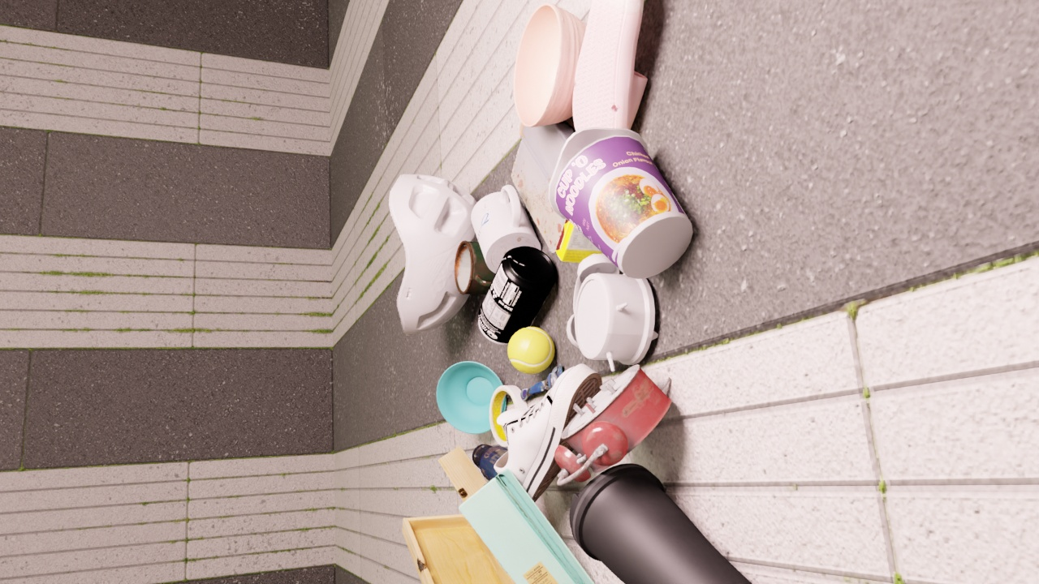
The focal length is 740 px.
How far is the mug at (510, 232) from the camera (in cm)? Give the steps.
Endpoints: (507, 184), (537, 249)
Physical size: about 10.5 cm
Size in the image = sqrt((537 - 507)^2 + (249 - 184)^2) = 72 px
Distance = focal length * physical size / size in the image = 740 * 10.5 / 72 = 107.9 cm
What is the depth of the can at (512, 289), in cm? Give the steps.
Endpoints: (540, 249), (494, 342)
Physical size: about 14.8 cm
Size in the image = sqrt((540 - 494)^2 + (342 - 249)^2) = 104 px
Distance = focal length * physical size / size in the image = 740 * 14.8 / 104 = 105.3 cm
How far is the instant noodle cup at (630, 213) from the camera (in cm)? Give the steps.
Endpoints: (582, 145), (661, 273)
Physical size: about 15.4 cm
Size in the image = sqrt((661 - 582)^2 + (273 - 145)^2) = 150 px
Distance = focal length * physical size / size in the image = 740 * 15.4 / 150 = 76.0 cm
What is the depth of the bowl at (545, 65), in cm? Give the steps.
Endpoints: (554, 5), (535, 127)
Physical size: about 15.8 cm
Size in the image = sqrt((554 - 535)^2 + (127 - 5)^2) = 123 px
Distance = focal length * physical size / size in the image = 740 * 15.8 / 123 = 95.1 cm
